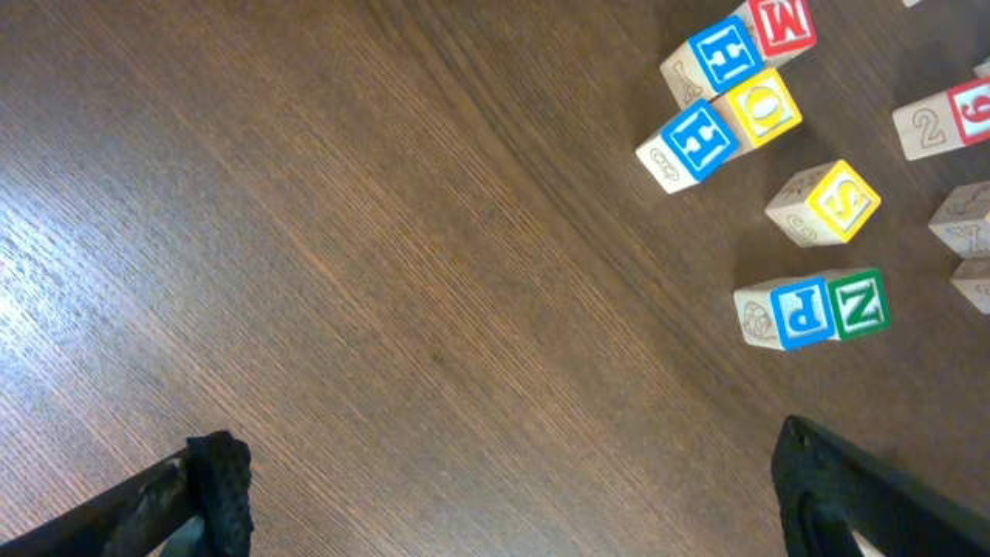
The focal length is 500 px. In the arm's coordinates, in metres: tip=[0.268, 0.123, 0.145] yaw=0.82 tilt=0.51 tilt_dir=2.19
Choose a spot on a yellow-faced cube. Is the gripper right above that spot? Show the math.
Yellow-faced cube: at (826, 201)
Where the gripper would land: (456, 360)
Error right in the image ≈ 0.178 m
Error up in the image ≈ 0.080 m
Image right, in the arm's axes = (cos(yaw), sin(yaw)) = (cos(0.82), sin(0.82)) = (0.682, 0.731)
Image up, in the arm's axes = (-sin(yaw), cos(yaw)) = (-0.731, 0.682)
Move = error right * image right + error up * image up = 0.178 * (0.682, 0.731) + 0.080 * (-0.731, 0.682) = (0.063, 0.185) m
Goal = tip + move = (0.268, 0.123) + (0.063, 0.185) = (0.331, 0.308) m
Distance to move = sqrt(0.063^2 + 0.185^2) = 0.195 m
Lined up (within 0.02 m)? 0.195 >= 0.02, so no
